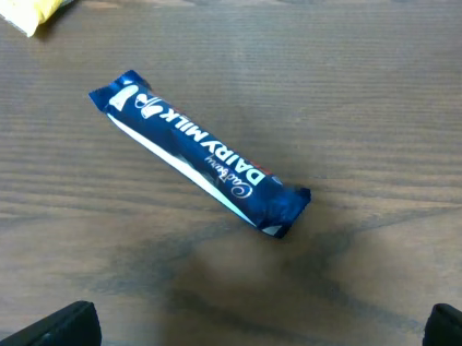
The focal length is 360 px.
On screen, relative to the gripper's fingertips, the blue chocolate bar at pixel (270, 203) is higher.
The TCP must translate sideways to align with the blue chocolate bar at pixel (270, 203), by 0.007 metres right.
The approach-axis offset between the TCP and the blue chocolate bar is 0.099 metres.
